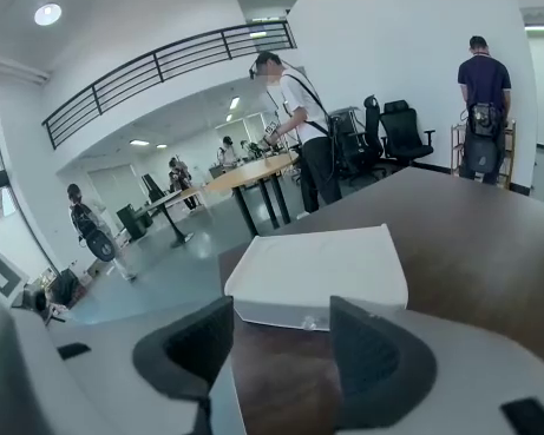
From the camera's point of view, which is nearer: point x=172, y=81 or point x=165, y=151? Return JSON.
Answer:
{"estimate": "point x=172, y=81"}
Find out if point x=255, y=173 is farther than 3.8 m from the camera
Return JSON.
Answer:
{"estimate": false}
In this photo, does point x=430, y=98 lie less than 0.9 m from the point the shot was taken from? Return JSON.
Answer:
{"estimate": false}
